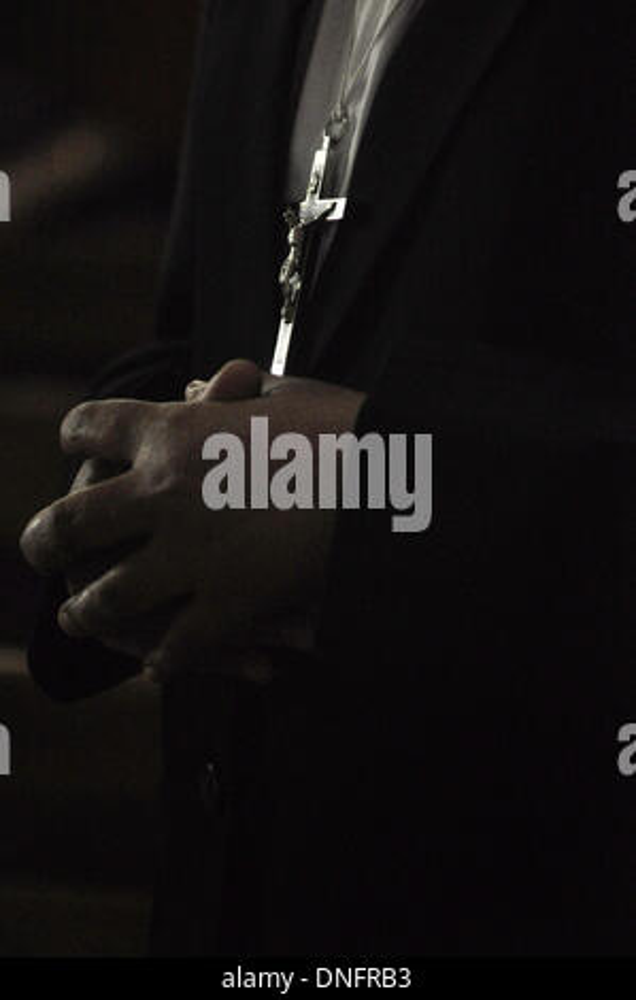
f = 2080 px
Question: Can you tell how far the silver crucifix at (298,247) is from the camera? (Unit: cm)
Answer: 75cm or so.

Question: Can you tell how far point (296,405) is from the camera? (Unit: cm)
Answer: 67cm or so.

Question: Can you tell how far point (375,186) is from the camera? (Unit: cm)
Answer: 70cm or so.

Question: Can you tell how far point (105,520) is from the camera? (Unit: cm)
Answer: 68cm or so.

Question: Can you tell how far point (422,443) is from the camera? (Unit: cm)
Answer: 66cm or so.

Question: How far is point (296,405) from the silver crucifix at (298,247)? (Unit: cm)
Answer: It comes to 9cm.

